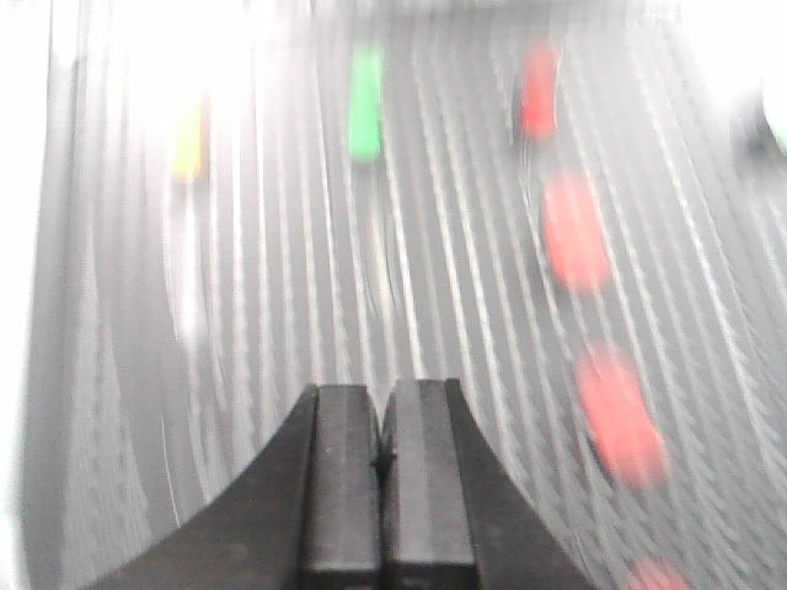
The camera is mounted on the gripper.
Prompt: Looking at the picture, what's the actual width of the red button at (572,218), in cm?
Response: 4.1cm

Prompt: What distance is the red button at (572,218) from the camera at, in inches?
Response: 16.7in

